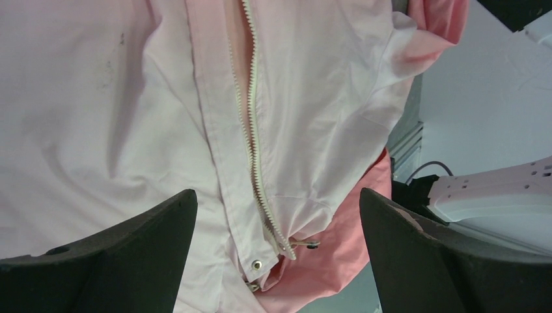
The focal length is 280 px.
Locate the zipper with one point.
250,130

